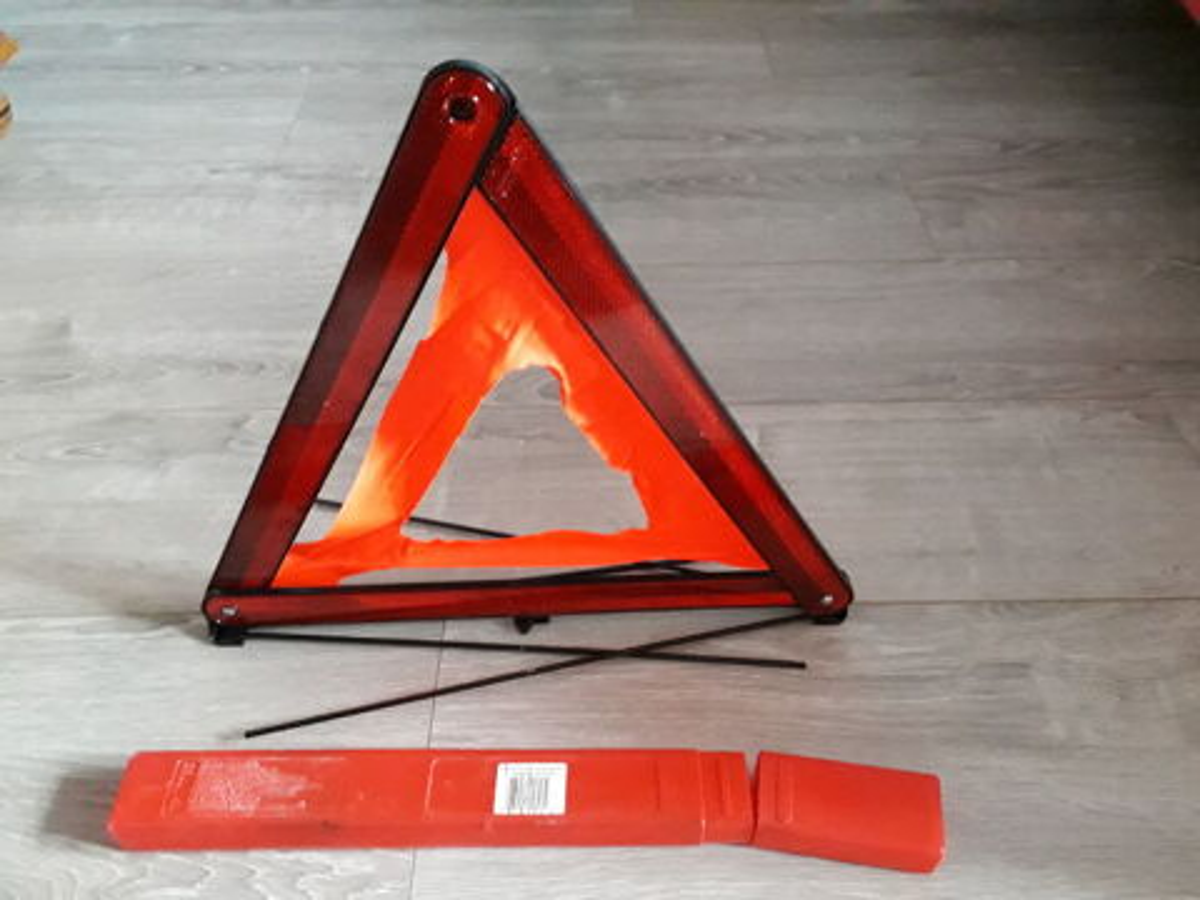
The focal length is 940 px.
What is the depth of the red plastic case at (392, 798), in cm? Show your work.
Edges: (111, 802), (751, 798)
True size ≈ 37.5 cm
Size in the image = sqrt((751 - 111)^2 + (802 - 798)^2) = 640 px
Distance from the camera = focal length * true size / size in the image = 940 * 37.5 / 640 = 55.1 cm
